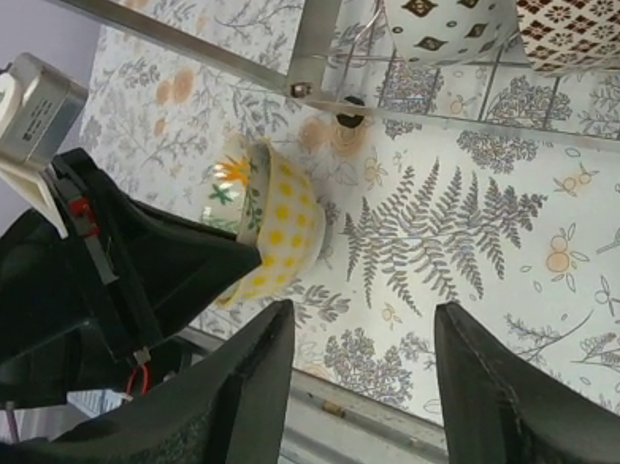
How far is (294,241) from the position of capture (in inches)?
16.07

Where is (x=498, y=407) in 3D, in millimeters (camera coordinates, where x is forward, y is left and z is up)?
(75, -23, -21)

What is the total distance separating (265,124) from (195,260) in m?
0.230

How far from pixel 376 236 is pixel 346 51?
0.148 meters

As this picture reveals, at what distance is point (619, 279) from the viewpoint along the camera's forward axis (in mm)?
305

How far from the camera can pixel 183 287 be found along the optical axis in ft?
1.085

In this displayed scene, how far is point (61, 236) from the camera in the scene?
0.945 feet

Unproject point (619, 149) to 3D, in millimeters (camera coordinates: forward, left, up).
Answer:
(308, -161, 43)

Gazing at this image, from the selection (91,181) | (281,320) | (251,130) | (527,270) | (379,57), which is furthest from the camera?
(251,130)

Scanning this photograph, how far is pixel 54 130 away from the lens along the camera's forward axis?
0.867ft

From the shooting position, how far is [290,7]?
20.65 inches

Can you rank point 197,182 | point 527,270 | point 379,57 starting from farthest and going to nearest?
point 197,182, point 379,57, point 527,270

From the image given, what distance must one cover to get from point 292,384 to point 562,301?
224 mm

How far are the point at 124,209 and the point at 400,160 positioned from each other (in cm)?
19.2

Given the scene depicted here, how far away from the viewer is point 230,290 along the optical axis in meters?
0.390

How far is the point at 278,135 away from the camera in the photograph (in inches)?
20.40

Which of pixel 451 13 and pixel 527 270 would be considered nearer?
pixel 451 13

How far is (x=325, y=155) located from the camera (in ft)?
1.556

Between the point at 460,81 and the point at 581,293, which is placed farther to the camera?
the point at 460,81

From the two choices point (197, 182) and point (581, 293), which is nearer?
point (581, 293)

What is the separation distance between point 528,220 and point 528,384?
0.290 metres

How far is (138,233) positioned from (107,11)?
11.3cm

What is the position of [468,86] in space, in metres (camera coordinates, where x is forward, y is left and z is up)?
(0.383, -0.101, 0.093)
